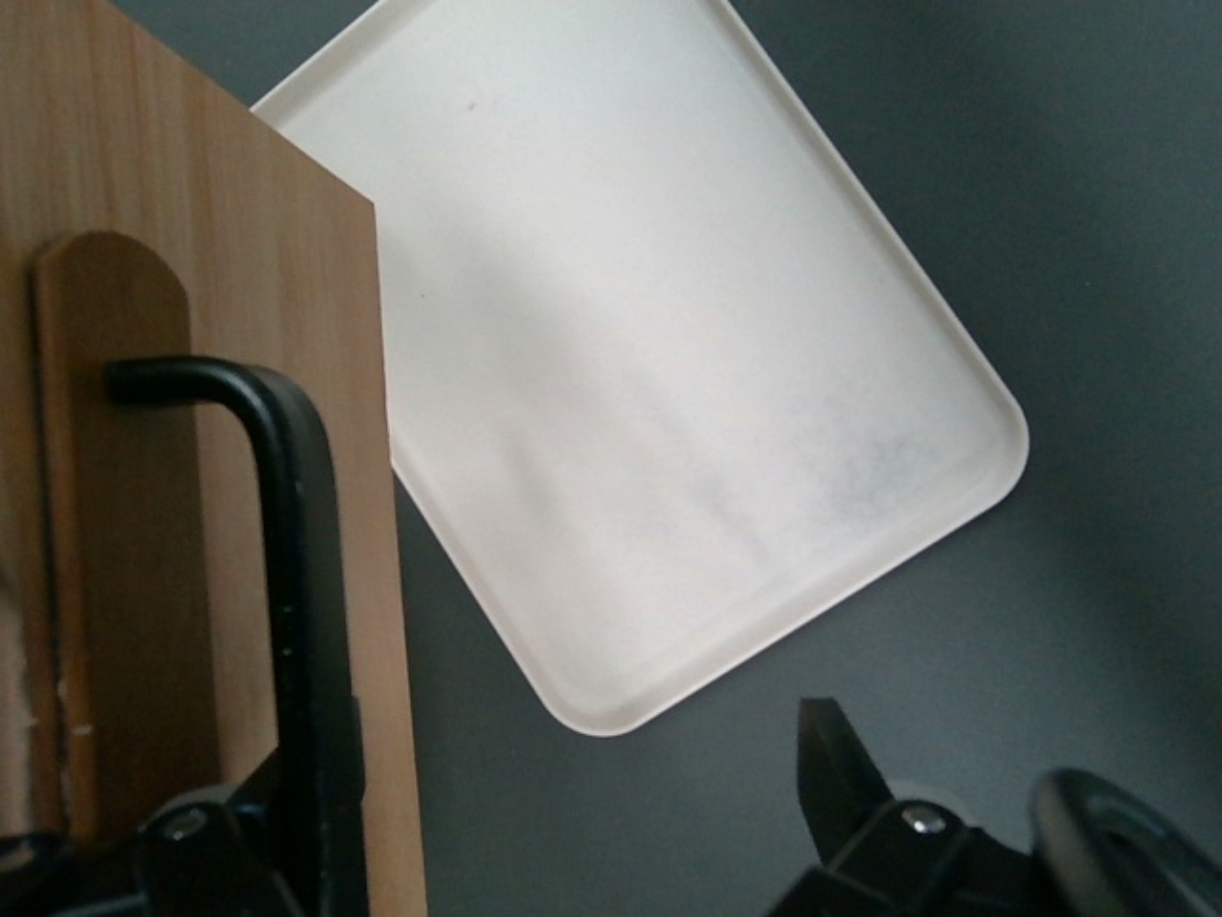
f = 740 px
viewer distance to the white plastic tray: 366 millimetres
